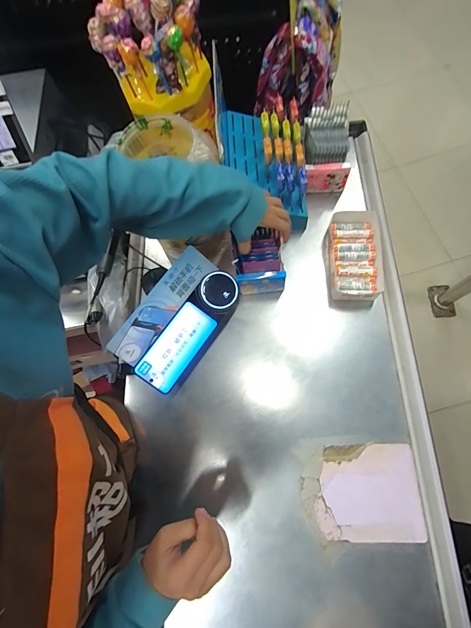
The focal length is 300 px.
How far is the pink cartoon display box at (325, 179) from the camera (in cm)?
63.3
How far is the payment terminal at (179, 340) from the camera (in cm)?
53.9
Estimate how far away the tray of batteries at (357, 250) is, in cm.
59.7
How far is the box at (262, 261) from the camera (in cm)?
55.8
